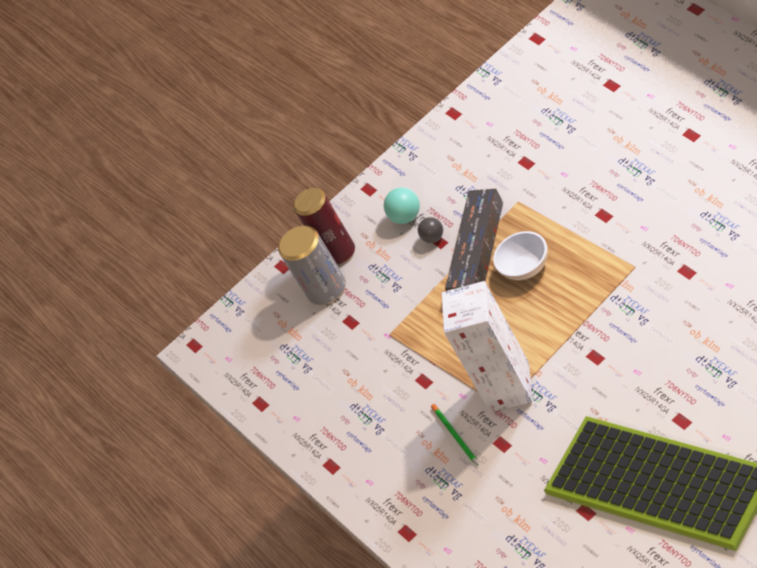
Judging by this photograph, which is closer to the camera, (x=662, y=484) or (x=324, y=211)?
(x=662, y=484)

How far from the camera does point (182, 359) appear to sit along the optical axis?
12.842ft

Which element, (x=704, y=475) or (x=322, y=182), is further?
(x=322, y=182)

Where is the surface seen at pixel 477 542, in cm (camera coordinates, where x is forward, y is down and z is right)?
(349.5, 35.9, 13.7)

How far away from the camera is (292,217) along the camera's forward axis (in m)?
5.046

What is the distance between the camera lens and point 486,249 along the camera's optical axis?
378.9 cm

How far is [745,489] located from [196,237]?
1.981 metres

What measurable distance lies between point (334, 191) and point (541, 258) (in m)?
1.340

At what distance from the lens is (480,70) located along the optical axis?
406.6cm

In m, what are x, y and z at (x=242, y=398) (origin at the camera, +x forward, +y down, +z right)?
(3.820, 0.173, -0.207)

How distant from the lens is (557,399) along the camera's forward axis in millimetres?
3598

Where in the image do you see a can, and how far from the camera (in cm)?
[312,265], 380.3 cm

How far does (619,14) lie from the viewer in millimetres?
4029

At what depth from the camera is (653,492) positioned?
3.417 metres

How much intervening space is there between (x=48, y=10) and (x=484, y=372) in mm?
2485

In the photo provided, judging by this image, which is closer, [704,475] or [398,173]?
[704,475]

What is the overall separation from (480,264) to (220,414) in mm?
456

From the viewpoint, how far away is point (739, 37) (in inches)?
153.60
